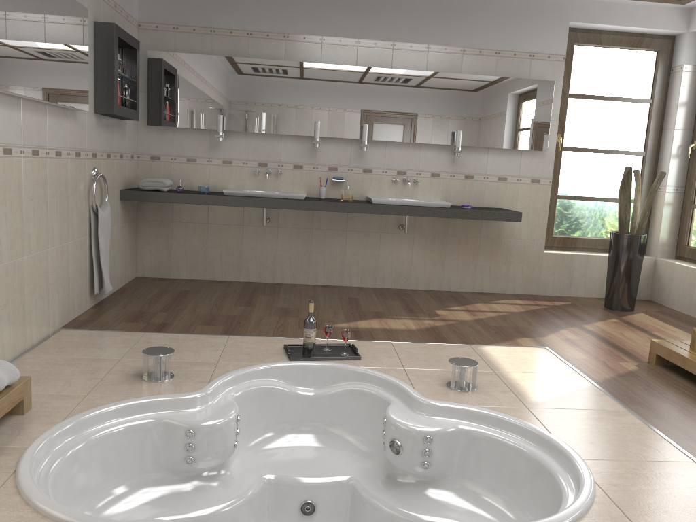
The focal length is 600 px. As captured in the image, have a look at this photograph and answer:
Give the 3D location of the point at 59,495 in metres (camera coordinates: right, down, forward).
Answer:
(-1.05, 0.85, 2.19)

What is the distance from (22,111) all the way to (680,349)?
378cm

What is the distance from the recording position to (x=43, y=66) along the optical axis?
304cm

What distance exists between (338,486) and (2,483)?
1.45 metres

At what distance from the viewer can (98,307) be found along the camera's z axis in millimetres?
4161

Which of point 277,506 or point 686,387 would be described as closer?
point 277,506

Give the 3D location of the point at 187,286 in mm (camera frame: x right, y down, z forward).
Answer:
(-1332, 212, 5017)

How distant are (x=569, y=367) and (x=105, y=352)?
2.60 meters

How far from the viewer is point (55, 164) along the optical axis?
3440 mm

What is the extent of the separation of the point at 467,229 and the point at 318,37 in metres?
2.10

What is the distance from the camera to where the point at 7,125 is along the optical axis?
2.87m

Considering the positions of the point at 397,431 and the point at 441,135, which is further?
the point at 441,135

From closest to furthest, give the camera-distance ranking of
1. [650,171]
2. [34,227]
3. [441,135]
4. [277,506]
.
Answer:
[277,506] < [34,227] < [441,135] < [650,171]

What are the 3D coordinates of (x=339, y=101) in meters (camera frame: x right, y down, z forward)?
(-0.07, -1.34, 5.08)

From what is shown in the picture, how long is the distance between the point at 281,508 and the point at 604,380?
1831mm

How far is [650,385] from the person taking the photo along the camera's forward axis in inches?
128

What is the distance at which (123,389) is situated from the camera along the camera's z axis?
2748 millimetres

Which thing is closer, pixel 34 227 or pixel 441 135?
pixel 34 227

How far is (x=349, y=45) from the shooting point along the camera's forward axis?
5.10 metres

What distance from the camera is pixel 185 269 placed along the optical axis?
5.30 metres

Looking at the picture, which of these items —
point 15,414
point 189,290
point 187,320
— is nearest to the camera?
point 15,414

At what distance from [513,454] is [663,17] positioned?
176 inches

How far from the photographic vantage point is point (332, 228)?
533cm
